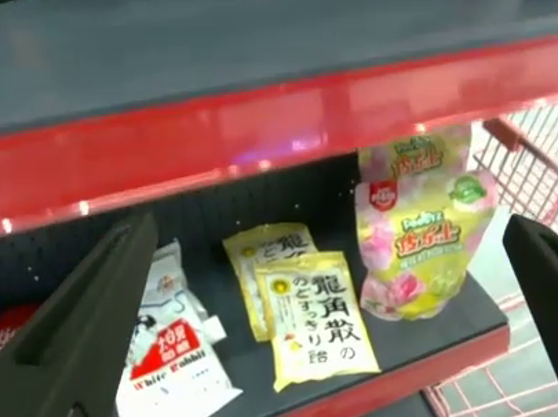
true width of the snack bags at (314,310) (inches)	4.8
camera-to-snack bags at (314,310) distance (inches)	23.4
